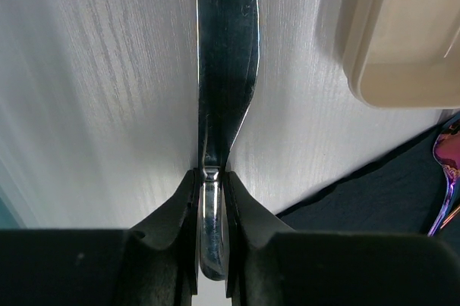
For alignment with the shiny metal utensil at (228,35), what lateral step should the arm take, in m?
0.007 m right.
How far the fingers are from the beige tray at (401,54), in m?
0.096 m.
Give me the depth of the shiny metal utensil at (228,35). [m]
0.106 m.
